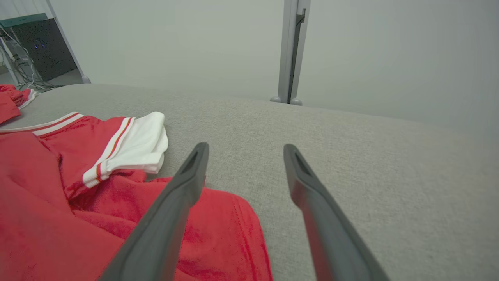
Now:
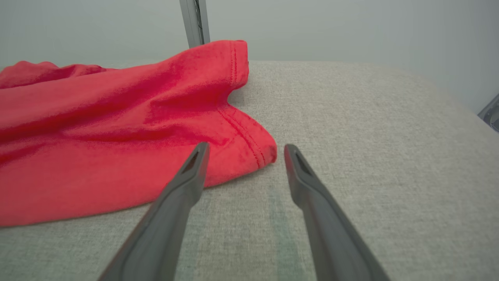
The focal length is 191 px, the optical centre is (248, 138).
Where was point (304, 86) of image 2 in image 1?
[410, 145]
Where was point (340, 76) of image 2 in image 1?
[443, 141]
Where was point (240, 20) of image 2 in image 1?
[330, 73]
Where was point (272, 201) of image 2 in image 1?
[401, 239]
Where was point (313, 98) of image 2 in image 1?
[421, 158]
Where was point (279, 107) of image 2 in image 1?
[392, 161]
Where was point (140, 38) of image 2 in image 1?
[241, 78]
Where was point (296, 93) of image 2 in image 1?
[403, 150]
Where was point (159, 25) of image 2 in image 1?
[259, 70]
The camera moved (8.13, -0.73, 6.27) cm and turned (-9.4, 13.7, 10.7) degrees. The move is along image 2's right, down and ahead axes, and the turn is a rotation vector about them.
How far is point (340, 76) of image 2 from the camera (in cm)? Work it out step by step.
Same point in image 1: (443, 141)
Lens distortion: too large to triangulate
Estimated depth ≈ 25.0 cm
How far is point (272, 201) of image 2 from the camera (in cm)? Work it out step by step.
Same point in image 1: (401, 239)
Lens distortion: too large to triangulate
Estimated depth ≈ 12.6 cm
